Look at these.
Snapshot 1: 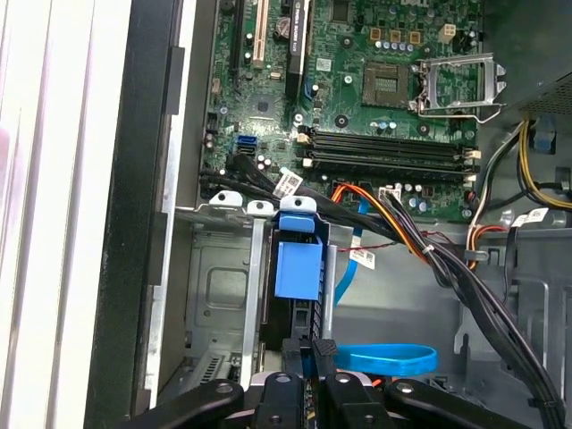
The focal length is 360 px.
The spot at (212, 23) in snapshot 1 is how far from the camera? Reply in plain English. The camera is separated from the spot at (212, 23) in snapshot 1 by 314mm.
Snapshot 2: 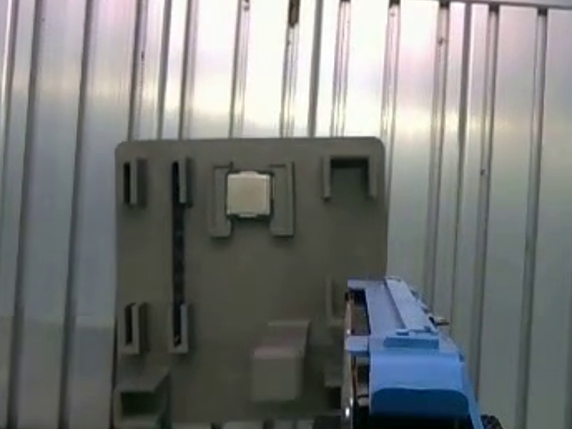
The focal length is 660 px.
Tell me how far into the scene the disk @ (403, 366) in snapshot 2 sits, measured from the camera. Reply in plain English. Seen from the camera, the disk @ (403, 366) in snapshot 2 lies at a depth of 130mm.
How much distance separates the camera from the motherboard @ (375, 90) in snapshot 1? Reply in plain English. Measured from the camera, the motherboard @ (375, 90) in snapshot 1 is 320mm away.
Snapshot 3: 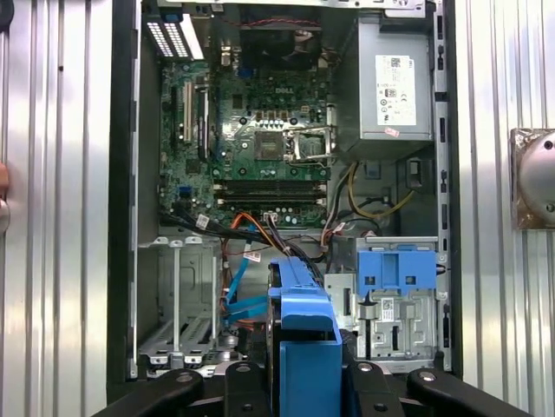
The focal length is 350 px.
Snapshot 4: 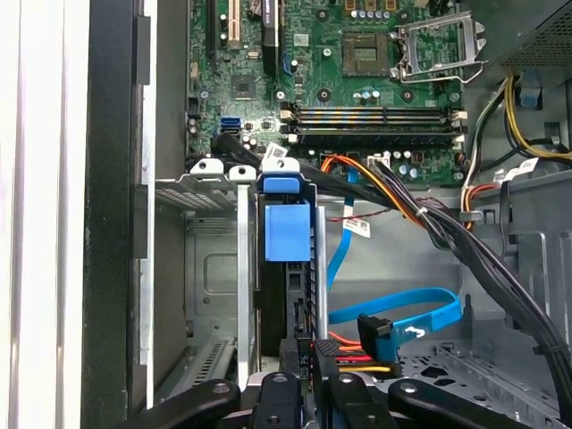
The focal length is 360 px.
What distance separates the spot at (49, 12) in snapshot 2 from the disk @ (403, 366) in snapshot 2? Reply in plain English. A string stretched from the spot at (49, 12) in snapshot 2 to the disk @ (403, 366) in snapshot 2 would measure 493mm.
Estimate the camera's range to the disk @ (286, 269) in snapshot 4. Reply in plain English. The camera is separated from the disk @ (286, 269) in snapshot 4 by 168mm.
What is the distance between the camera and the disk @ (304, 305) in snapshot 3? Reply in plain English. Seen from the camera, the disk @ (304, 305) in snapshot 3 lies at a depth of 123mm.
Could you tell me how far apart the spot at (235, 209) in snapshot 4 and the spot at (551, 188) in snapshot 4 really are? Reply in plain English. The straight-line distance between the spot at (235, 209) in snapshot 4 and the spot at (551, 188) in snapshot 4 is 228mm.
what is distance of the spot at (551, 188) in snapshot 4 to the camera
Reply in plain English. Measured from the camera, the spot at (551, 188) in snapshot 4 is 214mm away.
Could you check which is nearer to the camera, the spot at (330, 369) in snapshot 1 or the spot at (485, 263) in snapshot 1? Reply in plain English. The nearer to the camera, of the spot at (330, 369) in snapshot 1 and the spot at (485, 263) in snapshot 1, is the spot at (330, 369) in snapshot 1.
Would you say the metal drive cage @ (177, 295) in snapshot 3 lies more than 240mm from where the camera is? yep
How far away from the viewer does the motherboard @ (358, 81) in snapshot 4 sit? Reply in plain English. The distance from the camera to the motherboard @ (358, 81) in snapshot 4 is 315mm.
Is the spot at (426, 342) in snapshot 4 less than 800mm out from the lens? yep
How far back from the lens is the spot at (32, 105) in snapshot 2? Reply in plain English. The distance from the camera to the spot at (32, 105) in snapshot 2 is 539mm.
